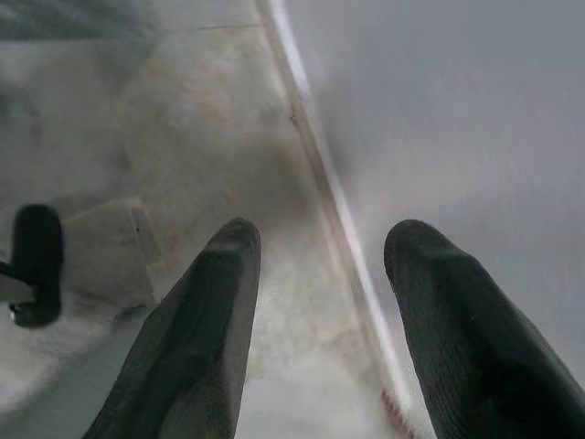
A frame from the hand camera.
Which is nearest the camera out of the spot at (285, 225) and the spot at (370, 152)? That would be the spot at (370, 152).
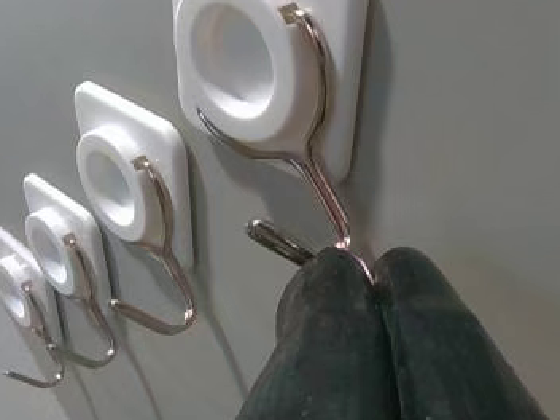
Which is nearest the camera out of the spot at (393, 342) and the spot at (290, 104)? That would be the spot at (393, 342).
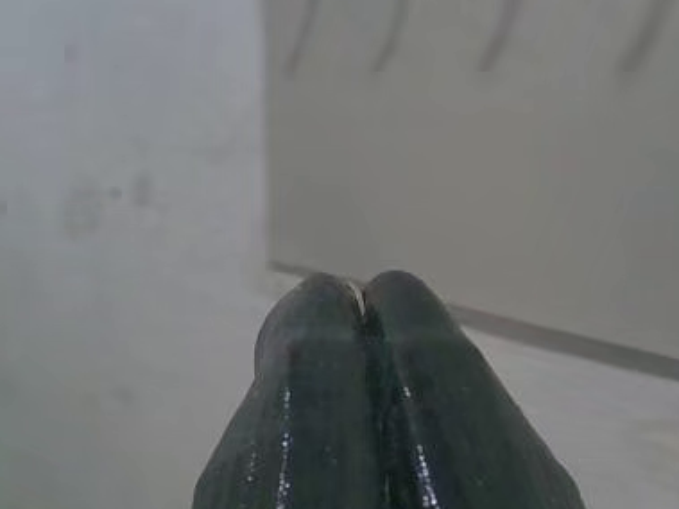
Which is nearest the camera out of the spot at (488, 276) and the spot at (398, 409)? That would be the spot at (398, 409).
